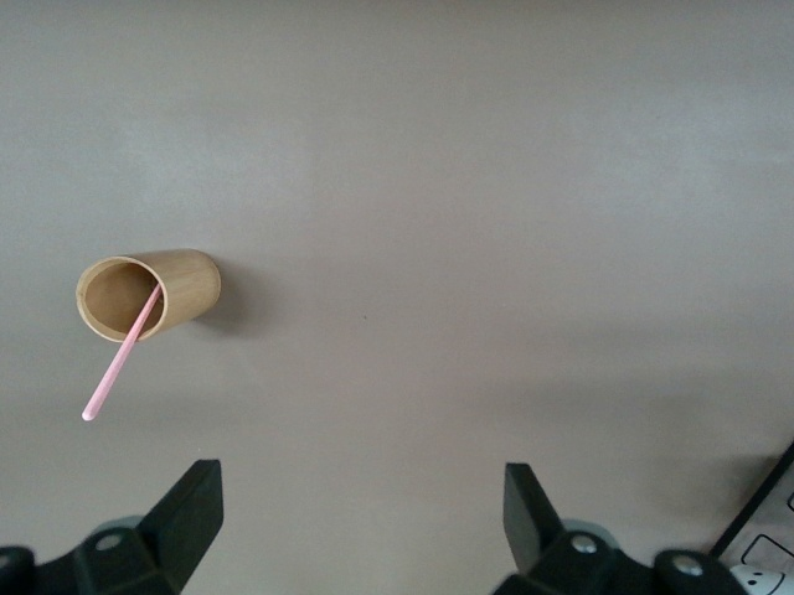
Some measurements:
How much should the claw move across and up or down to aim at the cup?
10.5 inches left / 1.4 inches up.
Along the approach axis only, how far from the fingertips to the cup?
12.3 inches.
